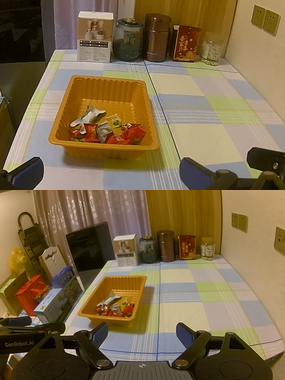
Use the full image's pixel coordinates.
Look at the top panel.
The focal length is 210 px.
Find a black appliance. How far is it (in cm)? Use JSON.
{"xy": [18, 26], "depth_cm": 89.7}
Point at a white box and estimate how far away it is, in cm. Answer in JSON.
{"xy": [94, 37], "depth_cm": 76.2}
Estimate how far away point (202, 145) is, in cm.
48.9
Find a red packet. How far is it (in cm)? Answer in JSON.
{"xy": [185, 47], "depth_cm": 84.2}
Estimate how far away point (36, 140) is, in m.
0.471
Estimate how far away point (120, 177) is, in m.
0.410
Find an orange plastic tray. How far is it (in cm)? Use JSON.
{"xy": [106, 88], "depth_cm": 60.3}
